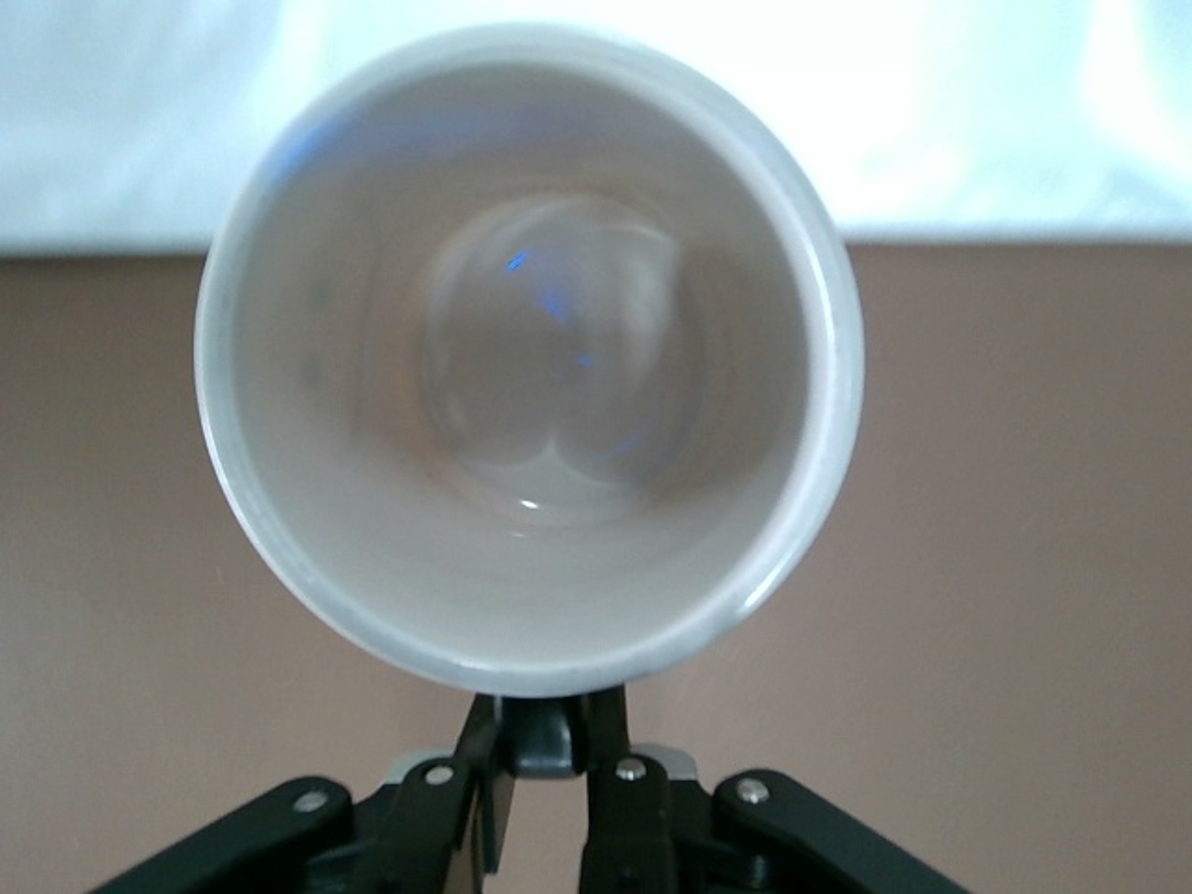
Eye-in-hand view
Can the hand, opened 10 inches, get around the cream-white round mug located at (528, 334)?
Yes.

